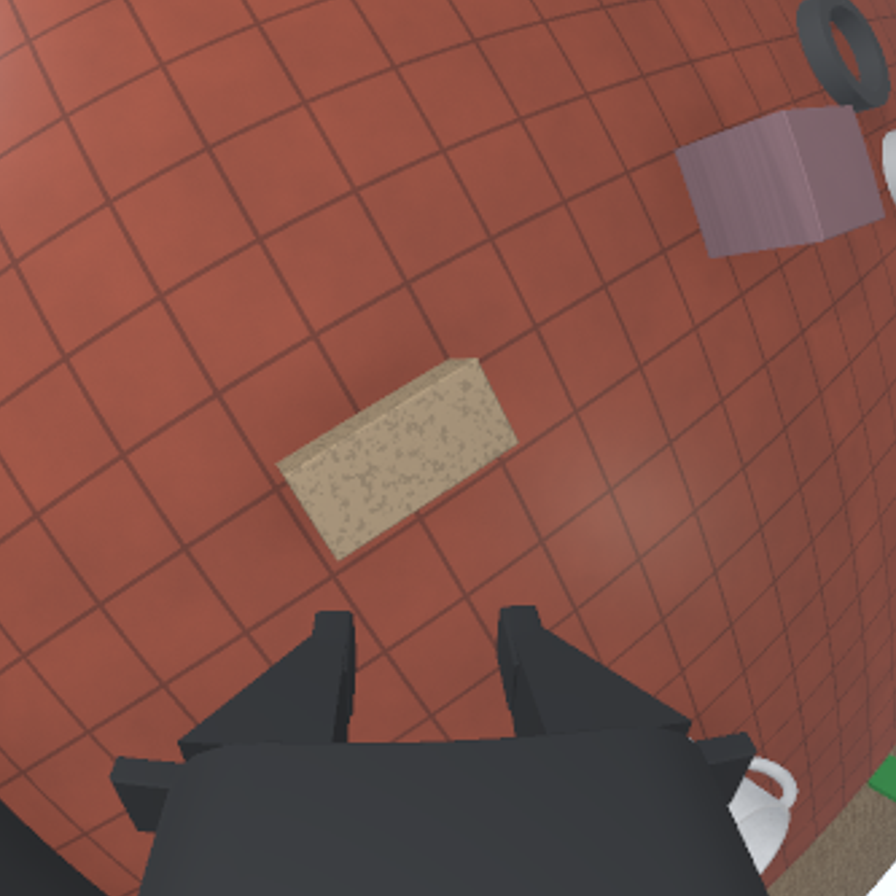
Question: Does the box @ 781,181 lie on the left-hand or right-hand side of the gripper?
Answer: The box @ 781,181? right.

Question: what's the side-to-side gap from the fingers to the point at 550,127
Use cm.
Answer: My estimate is 7cm right.

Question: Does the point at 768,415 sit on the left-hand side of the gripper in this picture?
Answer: no

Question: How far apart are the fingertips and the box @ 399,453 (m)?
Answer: 0.11m, roughly.

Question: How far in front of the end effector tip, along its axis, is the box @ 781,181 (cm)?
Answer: 17cm in the pointing direction.

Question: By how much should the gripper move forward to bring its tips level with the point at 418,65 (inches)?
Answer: 8in in the pointing direction.

